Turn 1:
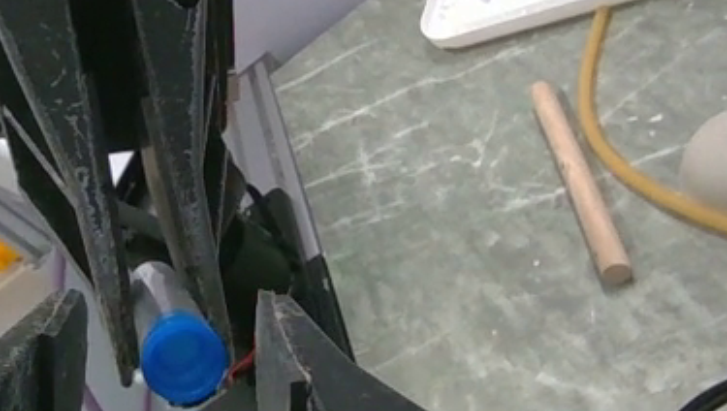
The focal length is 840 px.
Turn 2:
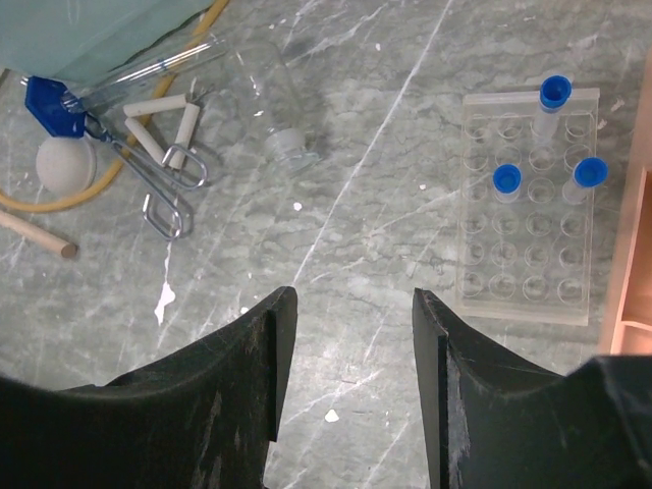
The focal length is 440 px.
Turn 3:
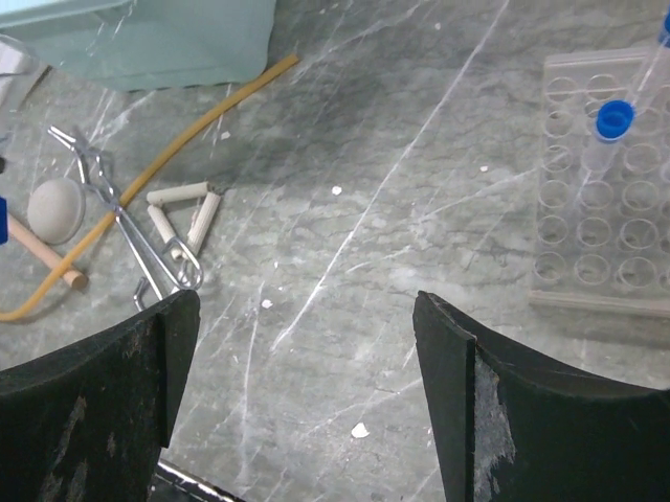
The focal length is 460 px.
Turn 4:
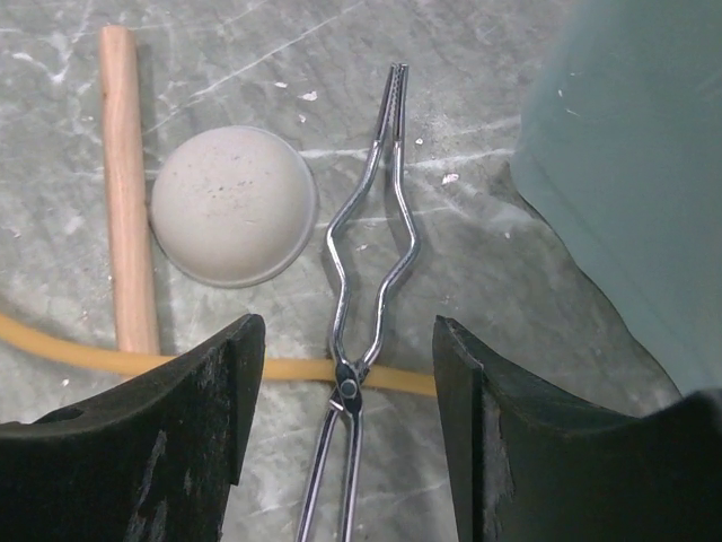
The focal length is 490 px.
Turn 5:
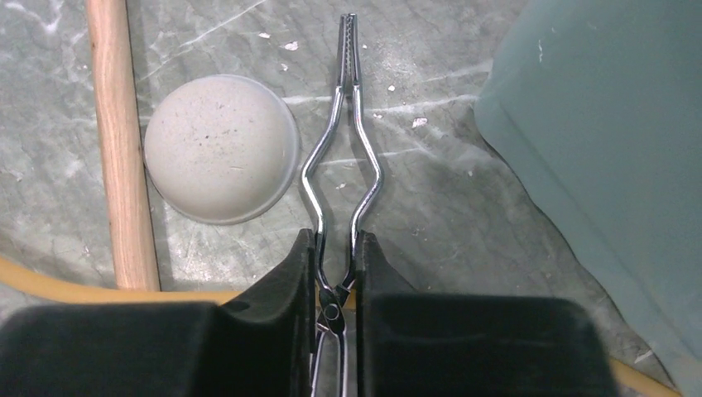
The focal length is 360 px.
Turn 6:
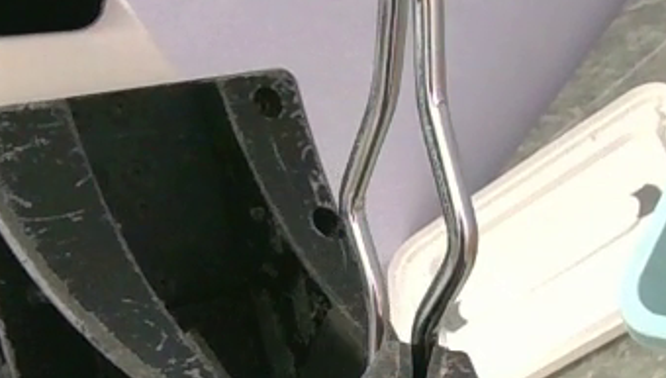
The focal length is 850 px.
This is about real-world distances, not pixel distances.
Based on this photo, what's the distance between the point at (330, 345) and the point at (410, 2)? That's roughly 7.8cm.
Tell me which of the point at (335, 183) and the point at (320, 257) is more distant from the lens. The point at (335, 183).
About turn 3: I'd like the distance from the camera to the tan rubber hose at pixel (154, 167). It's roughly 38.4cm from the lens.
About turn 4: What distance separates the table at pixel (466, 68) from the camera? Looks like 20.6cm.
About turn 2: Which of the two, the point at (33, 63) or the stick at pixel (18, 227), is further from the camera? Looks like the stick at pixel (18, 227).
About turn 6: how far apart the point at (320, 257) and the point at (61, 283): ~5.3cm
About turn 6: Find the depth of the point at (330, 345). Close to 18.1cm.
